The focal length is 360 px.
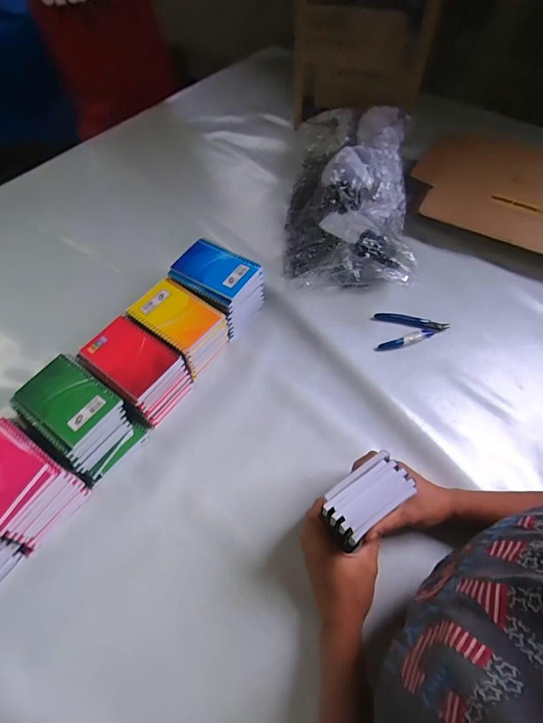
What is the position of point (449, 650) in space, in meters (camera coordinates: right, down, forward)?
(0.114, 0.185, 0.233)

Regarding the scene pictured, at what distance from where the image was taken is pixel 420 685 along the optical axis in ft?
0.757

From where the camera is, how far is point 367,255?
1.763 ft

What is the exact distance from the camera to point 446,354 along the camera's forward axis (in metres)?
0.579

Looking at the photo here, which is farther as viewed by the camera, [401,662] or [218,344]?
[218,344]

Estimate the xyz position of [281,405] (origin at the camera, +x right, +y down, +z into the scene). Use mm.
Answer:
(16, 69, 565)

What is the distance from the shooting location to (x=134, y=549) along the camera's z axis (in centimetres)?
46.8

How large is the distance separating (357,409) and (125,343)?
355 mm

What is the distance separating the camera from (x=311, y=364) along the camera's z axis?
1.918 feet

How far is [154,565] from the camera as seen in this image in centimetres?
46.0

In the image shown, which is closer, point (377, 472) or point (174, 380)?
point (377, 472)

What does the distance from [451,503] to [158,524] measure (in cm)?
36.7

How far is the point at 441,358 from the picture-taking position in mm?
575

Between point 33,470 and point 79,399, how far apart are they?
3.84 inches

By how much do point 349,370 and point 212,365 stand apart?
221 millimetres

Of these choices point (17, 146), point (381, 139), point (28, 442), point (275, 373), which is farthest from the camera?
point (17, 146)

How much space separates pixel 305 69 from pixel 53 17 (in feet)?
2.657

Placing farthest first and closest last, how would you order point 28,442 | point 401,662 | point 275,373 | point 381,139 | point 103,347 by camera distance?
point 381,139 > point 275,373 > point 103,347 > point 28,442 > point 401,662

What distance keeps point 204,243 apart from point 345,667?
23.38 inches

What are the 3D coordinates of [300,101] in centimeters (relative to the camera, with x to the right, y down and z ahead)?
(7.3, -64.3, 90.2)

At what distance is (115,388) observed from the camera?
1.640ft

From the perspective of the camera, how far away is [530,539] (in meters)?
0.278

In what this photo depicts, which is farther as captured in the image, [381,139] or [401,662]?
[381,139]
